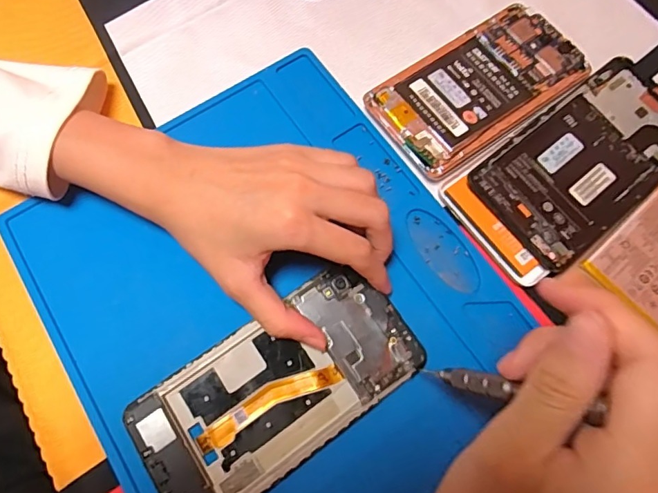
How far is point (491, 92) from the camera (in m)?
0.31
